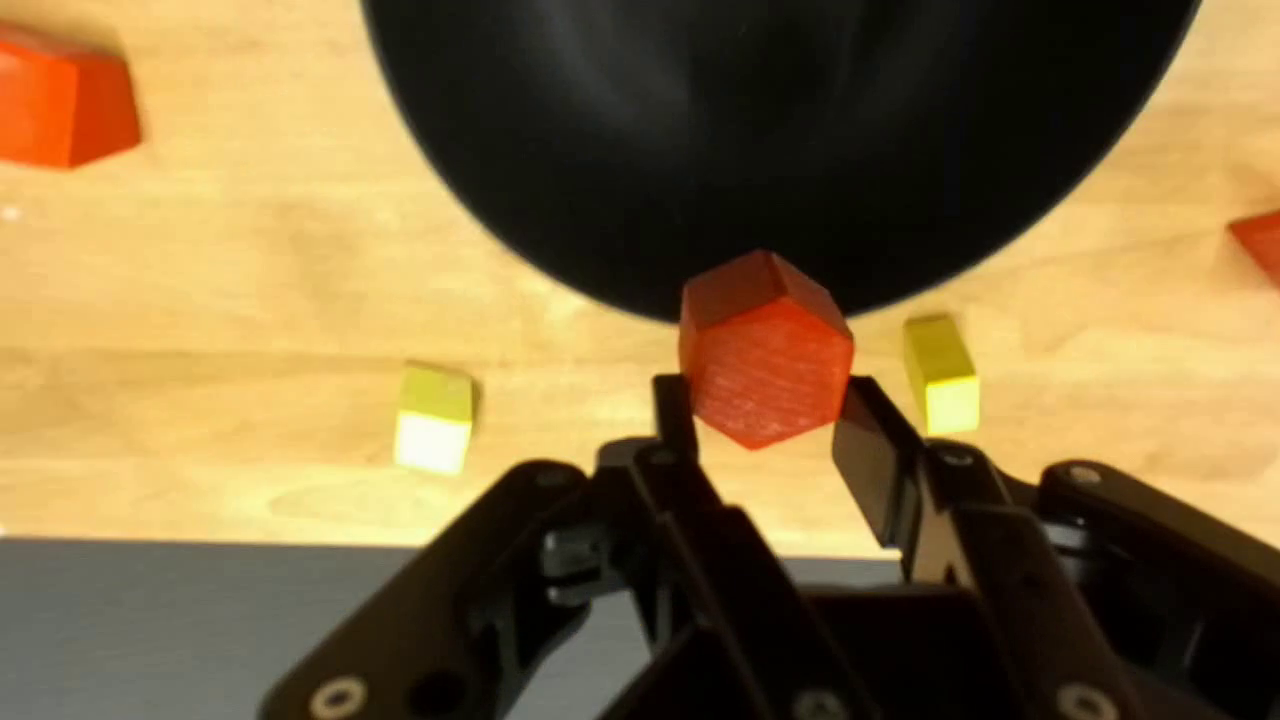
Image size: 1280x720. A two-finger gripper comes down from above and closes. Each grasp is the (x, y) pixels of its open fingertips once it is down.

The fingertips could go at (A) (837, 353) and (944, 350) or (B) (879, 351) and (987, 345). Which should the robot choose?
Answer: B

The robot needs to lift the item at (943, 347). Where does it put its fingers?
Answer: [[877, 363], [986, 345]]

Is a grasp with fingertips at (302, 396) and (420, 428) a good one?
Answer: No

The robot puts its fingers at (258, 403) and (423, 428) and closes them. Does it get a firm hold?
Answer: No

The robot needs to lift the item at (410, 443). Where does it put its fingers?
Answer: [[385, 393], [500, 418]]

